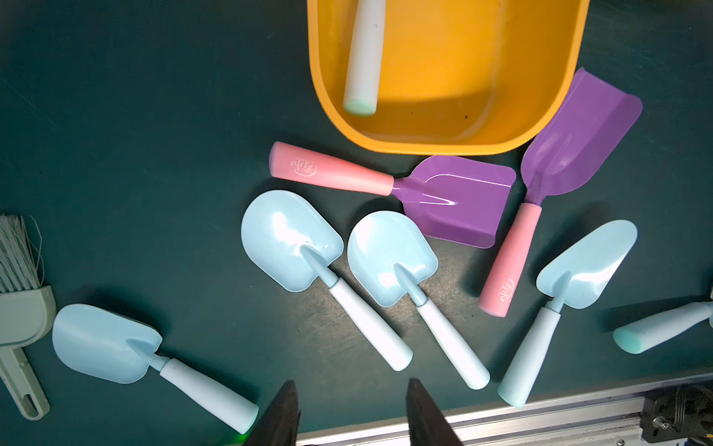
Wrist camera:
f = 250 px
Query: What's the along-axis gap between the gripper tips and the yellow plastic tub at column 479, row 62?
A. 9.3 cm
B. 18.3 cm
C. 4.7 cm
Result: B. 18.3 cm
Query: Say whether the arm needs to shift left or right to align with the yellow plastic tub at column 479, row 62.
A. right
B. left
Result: A. right
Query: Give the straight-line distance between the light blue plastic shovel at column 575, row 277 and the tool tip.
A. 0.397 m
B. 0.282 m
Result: B. 0.282 m
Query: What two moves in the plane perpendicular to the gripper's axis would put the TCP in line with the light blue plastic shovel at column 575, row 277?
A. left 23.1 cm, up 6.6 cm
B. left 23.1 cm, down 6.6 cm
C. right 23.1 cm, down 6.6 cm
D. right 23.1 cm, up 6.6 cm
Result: C. right 23.1 cm, down 6.6 cm
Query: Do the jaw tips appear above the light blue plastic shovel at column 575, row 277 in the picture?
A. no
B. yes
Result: A. no
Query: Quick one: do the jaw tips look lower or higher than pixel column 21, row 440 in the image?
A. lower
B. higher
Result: B. higher
